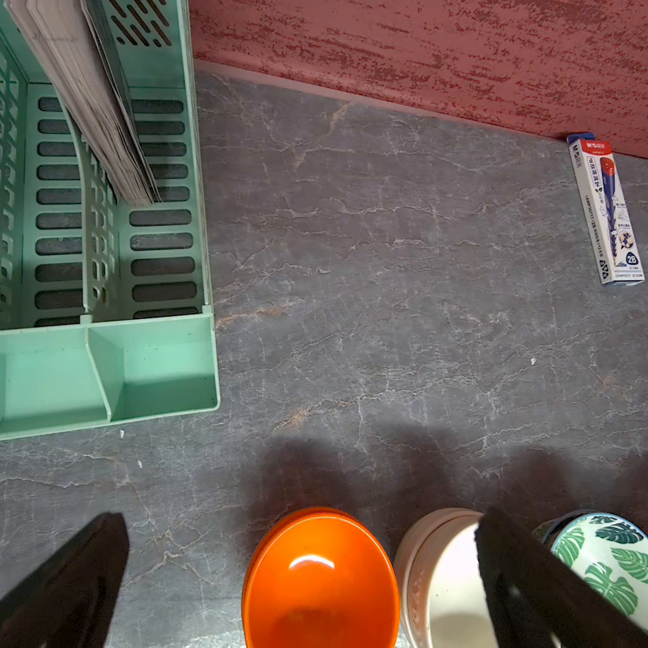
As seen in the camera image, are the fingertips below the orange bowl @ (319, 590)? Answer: no
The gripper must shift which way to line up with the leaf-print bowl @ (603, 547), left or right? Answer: right
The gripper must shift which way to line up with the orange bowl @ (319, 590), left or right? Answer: right
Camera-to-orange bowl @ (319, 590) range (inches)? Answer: roughly 11.7 inches
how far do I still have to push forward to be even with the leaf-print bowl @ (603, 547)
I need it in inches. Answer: roughly 5.8 inches
